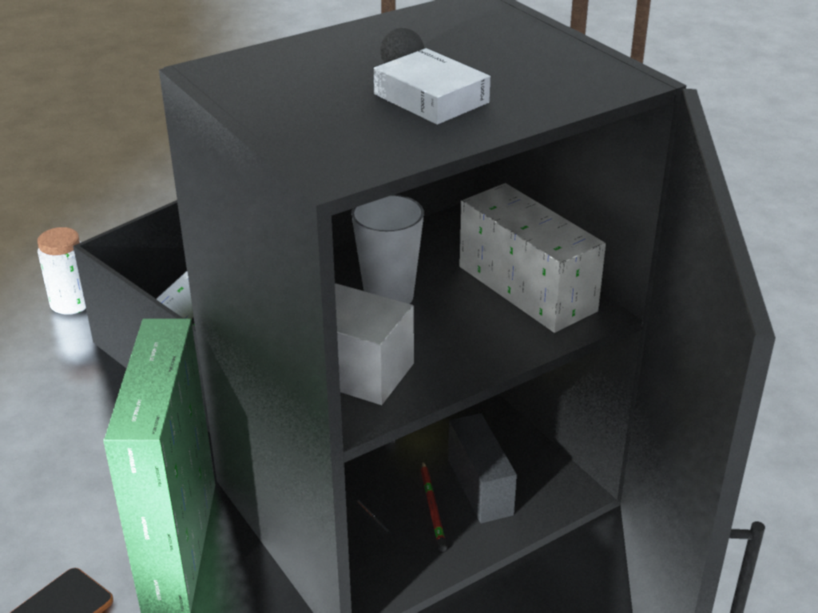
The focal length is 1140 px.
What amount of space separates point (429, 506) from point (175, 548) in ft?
1.06

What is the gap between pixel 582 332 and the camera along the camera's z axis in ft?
4.03

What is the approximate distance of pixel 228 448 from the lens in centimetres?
135.8

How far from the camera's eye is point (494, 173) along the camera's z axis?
1.40m

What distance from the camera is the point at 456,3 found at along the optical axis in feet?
4.16

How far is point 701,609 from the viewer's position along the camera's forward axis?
935mm

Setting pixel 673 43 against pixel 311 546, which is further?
pixel 673 43

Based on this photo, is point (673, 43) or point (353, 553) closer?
point (353, 553)

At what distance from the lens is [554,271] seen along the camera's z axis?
1.19 m

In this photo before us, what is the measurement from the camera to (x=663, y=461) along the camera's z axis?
1.11 meters

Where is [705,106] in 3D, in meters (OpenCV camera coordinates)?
(0.604, -0.408, 2.324)

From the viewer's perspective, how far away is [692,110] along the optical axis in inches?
41.26

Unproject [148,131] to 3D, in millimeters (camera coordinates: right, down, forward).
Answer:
(-511, -345, 2244)

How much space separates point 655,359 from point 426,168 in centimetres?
37.1

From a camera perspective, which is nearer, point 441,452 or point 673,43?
point 441,452

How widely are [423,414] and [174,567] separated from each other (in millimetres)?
341

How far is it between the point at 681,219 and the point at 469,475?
46.3 centimetres

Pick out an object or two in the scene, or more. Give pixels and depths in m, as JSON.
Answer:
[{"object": "pencil", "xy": [433, 508], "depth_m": 1.383}, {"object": "box", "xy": [372, 342], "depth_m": 1.092}]
